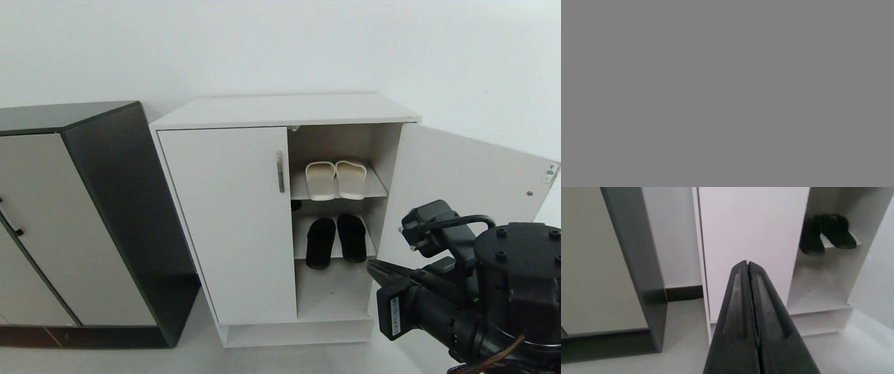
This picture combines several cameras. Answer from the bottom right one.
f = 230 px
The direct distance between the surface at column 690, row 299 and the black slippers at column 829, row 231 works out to 59.4 cm.
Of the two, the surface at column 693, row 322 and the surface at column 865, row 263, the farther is the surface at column 693, row 322.
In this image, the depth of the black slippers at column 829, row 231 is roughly 72.2 cm.
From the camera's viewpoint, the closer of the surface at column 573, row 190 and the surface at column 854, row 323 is the surface at column 573, row 190.
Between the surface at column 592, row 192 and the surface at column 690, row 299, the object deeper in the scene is the surface at column 690, row 299.
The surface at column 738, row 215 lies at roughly 50.7 cm from the camera.
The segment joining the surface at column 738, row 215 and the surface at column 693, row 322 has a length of 52.8 cm.
